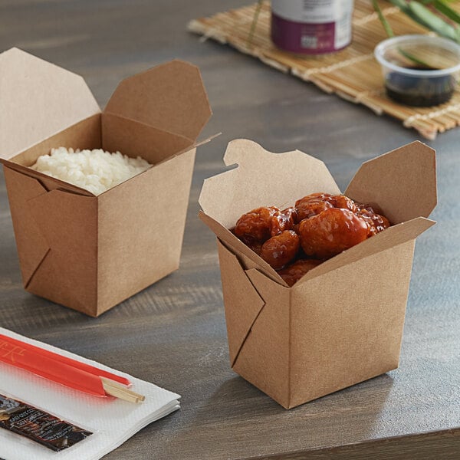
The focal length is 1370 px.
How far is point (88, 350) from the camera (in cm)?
80.9
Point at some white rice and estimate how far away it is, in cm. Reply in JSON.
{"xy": [90, 167], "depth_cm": 83.4}
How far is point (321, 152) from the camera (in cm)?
107.2
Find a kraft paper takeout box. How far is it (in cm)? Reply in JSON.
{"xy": [330, 294], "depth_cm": 71.9}
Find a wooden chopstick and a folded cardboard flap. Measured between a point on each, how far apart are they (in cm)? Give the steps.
Wooden chopstick: at (120, 391), depth ≈ 74.4 cm
Folded cardboard flap: at (261, 182), depth ≈ 78.1 cm
Difference in the image plane ≈ 13.9 cm
Depth difference = 78.1 - 74.4 = 3.7 cm
Total distance = sqrt(difference in the image plane^2 + depth difference^2) = sqrt(13.9^2 + 3.7^2) = 14.4 cm
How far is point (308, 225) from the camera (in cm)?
72.3
